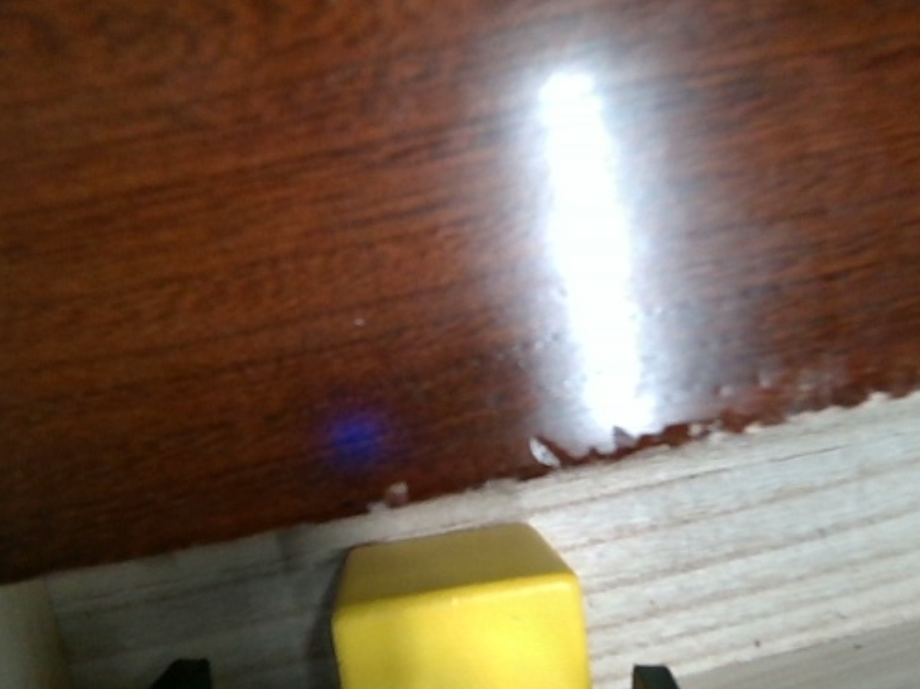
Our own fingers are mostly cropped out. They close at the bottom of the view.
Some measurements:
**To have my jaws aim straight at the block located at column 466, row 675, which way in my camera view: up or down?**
For the fingers to point right at the block located at column 466, row 675, the wrist-cam view says move up.

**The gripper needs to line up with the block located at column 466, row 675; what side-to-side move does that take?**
Measured left/right from the fingertips, the block located at column 466, row 675 sits 0.009m to the right.

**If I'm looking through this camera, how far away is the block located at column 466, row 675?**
Looking through the camera, the block located at column 466, row 675 is about 0.139m away.

